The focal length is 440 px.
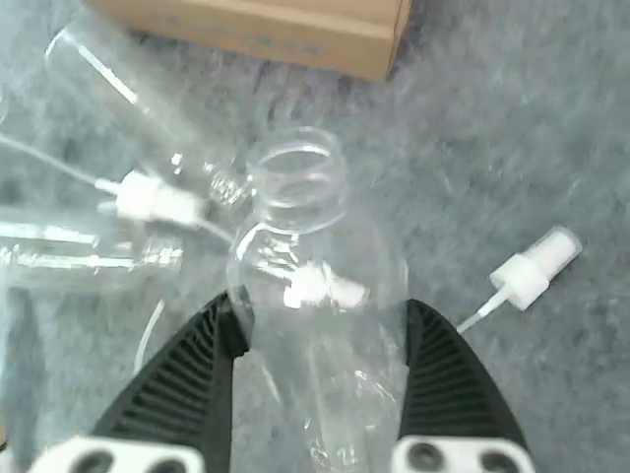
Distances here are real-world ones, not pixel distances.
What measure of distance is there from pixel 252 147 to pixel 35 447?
8.15 inches

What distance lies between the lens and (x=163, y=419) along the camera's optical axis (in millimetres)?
85

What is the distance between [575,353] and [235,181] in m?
0.204

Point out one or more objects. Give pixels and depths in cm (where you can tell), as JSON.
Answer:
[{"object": "grey carpet", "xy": [512, 118], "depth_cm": 24.1}, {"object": "cardboard box", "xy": [267, 30], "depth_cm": 20.6}, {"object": "clear uncapped bottle", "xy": [315, 247]}]

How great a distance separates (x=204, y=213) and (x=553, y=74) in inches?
8.06

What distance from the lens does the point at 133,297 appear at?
0.812 feet

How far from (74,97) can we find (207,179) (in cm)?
9.2

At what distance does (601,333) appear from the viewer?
233mm

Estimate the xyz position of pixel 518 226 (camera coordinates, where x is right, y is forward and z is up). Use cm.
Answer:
(10.4, 23.8, 0.6)

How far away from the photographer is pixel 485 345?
23.6 centimetres

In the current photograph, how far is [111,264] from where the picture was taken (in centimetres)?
24.9

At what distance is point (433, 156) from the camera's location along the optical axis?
242 mm

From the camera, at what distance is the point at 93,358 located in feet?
0.811

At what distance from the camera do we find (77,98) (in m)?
0.255

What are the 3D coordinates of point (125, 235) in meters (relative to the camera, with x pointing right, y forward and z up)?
(-0.111, 0.249, 0.002)
